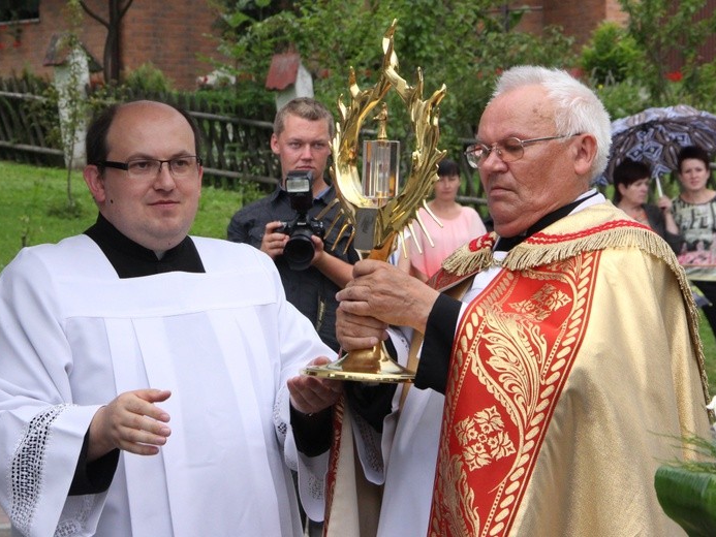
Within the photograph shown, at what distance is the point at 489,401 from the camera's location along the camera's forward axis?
3.37m

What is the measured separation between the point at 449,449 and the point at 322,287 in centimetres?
234

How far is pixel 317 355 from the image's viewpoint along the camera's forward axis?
3929 millimetres

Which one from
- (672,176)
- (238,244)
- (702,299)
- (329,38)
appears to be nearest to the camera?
(238,244)

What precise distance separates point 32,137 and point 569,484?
16829 mm

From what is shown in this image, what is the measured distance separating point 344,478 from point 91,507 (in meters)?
0.75

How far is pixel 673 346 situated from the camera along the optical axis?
11.8 feet

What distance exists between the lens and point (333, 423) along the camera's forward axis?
12.3ft

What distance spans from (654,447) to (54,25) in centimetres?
2210

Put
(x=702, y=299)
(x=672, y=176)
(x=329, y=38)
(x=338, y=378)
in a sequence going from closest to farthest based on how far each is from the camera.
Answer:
1. (x=338, y=378)
2. (x=702, y=299)
3. (x=329, y=38)
4. (x=672, y=176)

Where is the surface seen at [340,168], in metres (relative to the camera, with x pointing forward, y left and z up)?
(3.52, 0.05, 0.28)

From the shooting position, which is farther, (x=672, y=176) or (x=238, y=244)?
(x=672, y=176)

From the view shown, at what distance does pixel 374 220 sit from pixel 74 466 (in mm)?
1007

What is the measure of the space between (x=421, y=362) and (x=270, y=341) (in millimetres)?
616

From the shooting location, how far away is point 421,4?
11.6 meters

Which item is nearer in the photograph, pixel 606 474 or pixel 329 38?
pixel 606 474

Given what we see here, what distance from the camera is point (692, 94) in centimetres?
1421

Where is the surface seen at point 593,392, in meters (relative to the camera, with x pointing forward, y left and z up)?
(3.29, -0.61, -0.32)

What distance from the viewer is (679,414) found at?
359cm

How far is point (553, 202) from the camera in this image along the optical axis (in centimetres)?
367

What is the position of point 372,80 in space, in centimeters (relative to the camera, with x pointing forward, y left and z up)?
(1217, -14, 181)

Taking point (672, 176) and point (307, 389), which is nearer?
point (307, 389)

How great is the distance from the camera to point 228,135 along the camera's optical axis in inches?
673
